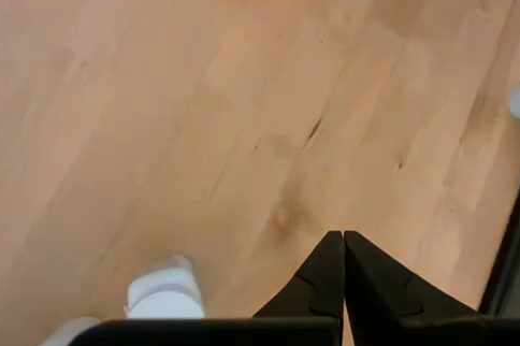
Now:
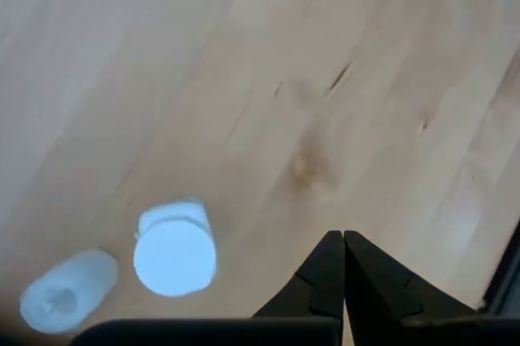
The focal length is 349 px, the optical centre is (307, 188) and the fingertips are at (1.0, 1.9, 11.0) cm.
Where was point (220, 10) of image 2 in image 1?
[199, 74]
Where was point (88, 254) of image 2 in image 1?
[78, 322]
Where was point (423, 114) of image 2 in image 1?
[398, 155]
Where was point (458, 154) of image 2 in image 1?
[435, 188]
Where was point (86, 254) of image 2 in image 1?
[77, 321]
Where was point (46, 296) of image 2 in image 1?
out of view
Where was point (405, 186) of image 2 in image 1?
[386, 224]
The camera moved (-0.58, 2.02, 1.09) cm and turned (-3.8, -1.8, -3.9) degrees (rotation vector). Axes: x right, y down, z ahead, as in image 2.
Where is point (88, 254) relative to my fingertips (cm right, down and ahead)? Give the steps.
Same point in image 1: (78, 322)
Lens distortion: small
Without the rotation = (78, 322) rotated by (3.8, 1.8, 3.9) degrees = (91, 279)
Disparity in y = 279 - 254 = 25 px
Pixels from centre = 279 - 188 = 91 px
Depth = (focal length * move down - pixels from centre * move ahead) / disparity = (349 * 2.02 - 91 * 1.09) / 25 = (704.98 - 99.19) / 25 = 605.79 / 25 = 24.2 cm
Right of the camera = (x - centre x) * depth / focal length = (88 - 307) * 24.2 / 349 = -15.2 cm
Down from the camera = (y - centre y) * depth / focal length = (254 - 188) * 24.2 / 349 = 4.6 cm
From the fingertips = (right, down, depth) - fingertips = (-15.2, 4.6, 24.2) - (1.0, 1.9, 11.0) = (-16.2, 2.7, 13.2) cm
Would closing now pinch that exact spot? no
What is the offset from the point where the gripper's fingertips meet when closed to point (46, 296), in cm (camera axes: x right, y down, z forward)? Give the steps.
Same point in image 1: out of view, so can't triangulate
Depth ~ 18.0 cm
Right of the camera = (x - centre x) * depth / focal length = (46 - 307) * 18.0 / 349 = -13.5 cm
Down from the camera = (y - centre y) * depth / focal length = (296 - 188) * 18.0 / 349 = 5.6 cm
From the fingertips = (right, down, depth) - fingertips = (-13.5, 5.6, 18.0) - (1.0, 1.9, 11.0) = (-14.5, 3.7, 7.0) cm
Would closing now pinch that exact spot? no
